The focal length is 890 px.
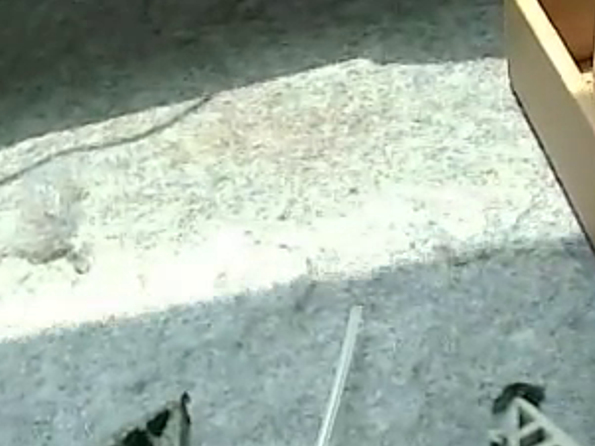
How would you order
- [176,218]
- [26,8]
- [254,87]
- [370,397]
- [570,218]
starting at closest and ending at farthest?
[370,397] < [570,218] < [176,218] < [254,87] < [26,8]

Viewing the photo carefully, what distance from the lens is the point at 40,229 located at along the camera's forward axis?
0.307 m

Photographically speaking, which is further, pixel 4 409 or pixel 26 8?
pixel 26 8

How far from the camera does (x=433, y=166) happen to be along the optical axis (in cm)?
29.7

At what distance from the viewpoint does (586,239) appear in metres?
0.268

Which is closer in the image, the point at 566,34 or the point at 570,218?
the point at 570,218

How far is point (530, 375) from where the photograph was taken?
0.790 feet

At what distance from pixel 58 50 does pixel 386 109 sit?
148 millimetres

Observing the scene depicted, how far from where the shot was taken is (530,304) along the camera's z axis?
0.256 meters

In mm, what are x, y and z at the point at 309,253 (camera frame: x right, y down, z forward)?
(4, 10, 281)

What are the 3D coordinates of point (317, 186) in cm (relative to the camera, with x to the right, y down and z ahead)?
(0.6, -1.2, 30.0)

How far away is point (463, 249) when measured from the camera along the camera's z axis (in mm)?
273

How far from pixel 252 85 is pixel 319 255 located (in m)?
0.089

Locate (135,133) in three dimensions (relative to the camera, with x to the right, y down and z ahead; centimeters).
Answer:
(-6.1, -3.4, 33.3)

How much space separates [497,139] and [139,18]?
16.6 centimetres

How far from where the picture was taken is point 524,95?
29.9 centimetres

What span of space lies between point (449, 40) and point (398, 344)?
0.439ft

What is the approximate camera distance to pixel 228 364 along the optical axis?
257 mm

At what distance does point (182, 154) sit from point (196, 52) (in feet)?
0.191

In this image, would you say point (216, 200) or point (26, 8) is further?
point (26, 8)

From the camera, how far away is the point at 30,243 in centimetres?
30.3

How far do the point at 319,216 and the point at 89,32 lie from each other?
15.4cm

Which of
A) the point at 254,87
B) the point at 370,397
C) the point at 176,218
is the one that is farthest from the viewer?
the point at 254,87
